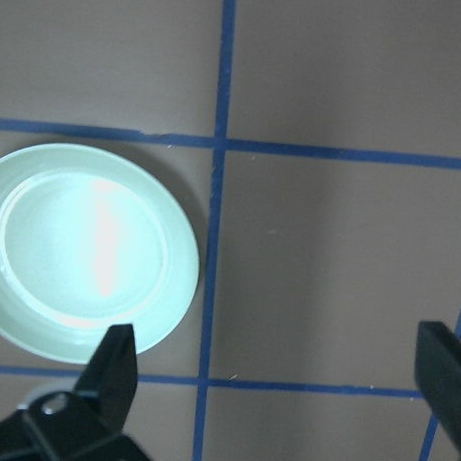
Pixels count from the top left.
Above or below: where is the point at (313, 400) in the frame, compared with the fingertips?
Below.
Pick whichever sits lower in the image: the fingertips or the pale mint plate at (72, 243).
The fingertips.
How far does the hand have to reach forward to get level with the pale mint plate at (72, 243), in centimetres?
23.2 centimetres.
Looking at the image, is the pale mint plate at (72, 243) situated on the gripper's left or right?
Left.
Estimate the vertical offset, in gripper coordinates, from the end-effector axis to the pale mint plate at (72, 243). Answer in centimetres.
Down by 3.0 centimetres.
